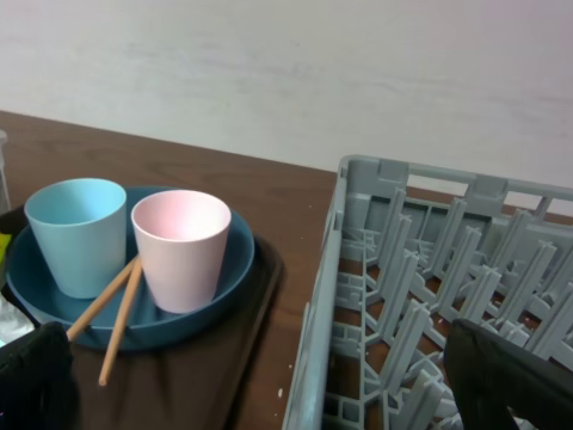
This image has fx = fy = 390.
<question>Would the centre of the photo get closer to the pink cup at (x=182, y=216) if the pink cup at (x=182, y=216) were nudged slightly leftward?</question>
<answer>No.</answer>
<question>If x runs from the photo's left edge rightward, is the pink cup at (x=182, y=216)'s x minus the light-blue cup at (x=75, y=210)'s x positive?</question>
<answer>Yes.</answer>
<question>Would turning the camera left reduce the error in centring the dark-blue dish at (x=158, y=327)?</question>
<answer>Yes.</answer>
